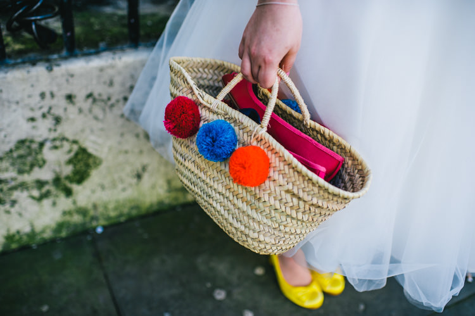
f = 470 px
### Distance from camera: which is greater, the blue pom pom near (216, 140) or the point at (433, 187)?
point at (433, 187)

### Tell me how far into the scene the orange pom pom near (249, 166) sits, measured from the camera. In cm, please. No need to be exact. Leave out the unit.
70

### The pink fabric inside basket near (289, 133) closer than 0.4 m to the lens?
No.

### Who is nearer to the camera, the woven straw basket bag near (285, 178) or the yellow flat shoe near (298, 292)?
woven straw basket bag

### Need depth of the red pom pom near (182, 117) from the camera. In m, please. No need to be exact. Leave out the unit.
0.78

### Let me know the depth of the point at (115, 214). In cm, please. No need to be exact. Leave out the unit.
123

